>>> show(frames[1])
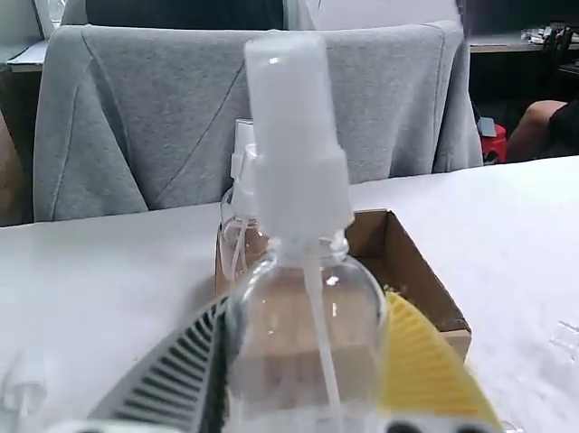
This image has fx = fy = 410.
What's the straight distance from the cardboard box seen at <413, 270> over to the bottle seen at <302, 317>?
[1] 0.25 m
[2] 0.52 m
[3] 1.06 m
[1] 0.25 m
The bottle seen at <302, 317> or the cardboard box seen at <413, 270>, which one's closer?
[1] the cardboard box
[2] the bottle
[2] the bottle
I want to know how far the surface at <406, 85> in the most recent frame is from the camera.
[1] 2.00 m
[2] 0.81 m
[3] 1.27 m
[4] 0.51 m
[4] 0.51 m
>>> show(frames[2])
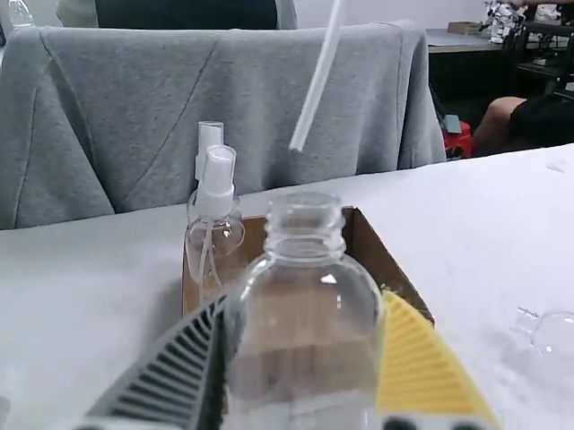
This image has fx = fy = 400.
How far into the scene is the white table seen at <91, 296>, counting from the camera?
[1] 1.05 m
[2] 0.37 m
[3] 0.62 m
[2] 0.37 m
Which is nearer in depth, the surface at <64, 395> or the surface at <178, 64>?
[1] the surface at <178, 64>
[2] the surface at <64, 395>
[2] the surface at <64, 395>
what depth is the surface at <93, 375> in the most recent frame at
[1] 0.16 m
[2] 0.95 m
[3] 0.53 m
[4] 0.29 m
[4] 0.29 m
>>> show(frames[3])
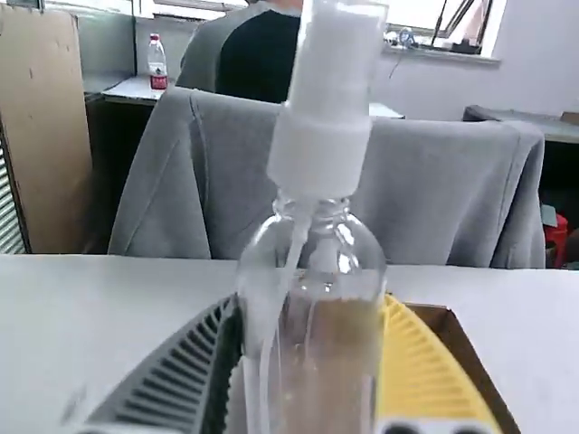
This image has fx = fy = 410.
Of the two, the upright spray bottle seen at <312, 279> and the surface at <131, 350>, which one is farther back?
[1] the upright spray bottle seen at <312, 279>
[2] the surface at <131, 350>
[2] the surface at <131, 350>
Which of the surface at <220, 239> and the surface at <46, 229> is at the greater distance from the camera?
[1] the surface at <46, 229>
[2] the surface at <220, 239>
[1] the surface at <46, 229>
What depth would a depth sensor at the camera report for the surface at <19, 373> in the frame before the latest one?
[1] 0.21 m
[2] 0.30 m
[2] 0.30 m
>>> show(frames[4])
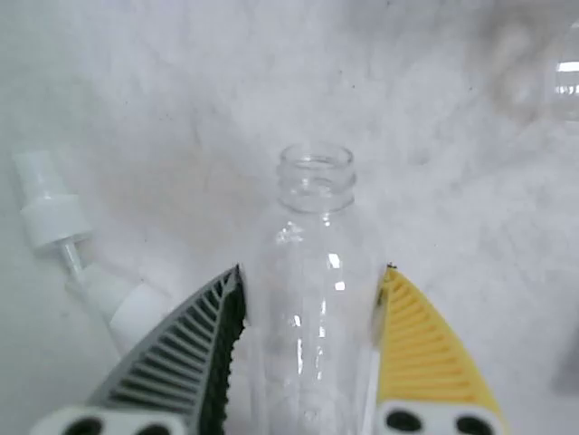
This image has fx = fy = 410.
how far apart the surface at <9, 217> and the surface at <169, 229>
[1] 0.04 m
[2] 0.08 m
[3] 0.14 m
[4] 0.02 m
[2] 0.08 m
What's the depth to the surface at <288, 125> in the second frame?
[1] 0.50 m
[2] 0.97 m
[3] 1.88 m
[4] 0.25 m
[1] 0.50 m
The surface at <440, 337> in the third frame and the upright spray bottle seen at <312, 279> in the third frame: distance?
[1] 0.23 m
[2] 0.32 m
[2] 0.32 m
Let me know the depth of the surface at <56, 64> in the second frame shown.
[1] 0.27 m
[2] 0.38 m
[2] 0.38 m
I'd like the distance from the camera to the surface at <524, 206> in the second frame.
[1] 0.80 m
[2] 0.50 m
[2] 0.50 m
